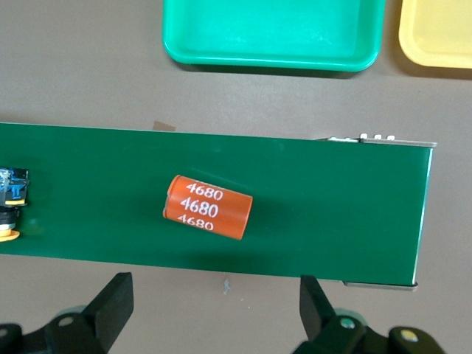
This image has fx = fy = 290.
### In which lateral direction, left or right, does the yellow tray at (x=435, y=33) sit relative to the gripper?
right

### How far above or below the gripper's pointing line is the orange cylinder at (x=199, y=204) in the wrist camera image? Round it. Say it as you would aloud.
three centimetres up

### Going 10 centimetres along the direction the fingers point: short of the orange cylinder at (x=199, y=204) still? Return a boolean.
false

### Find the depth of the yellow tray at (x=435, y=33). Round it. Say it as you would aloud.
thirty-four centimetres

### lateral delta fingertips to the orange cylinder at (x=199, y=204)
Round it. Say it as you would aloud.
two centimetres to the left

